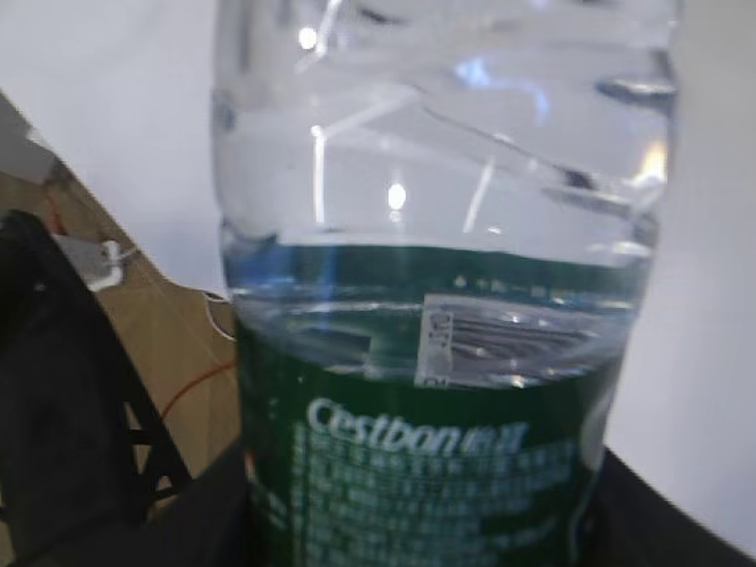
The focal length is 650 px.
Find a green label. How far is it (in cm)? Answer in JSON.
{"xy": [420, 509], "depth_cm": 6.9}
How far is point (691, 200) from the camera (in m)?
0.367
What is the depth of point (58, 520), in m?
0.527
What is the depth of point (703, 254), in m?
0.361
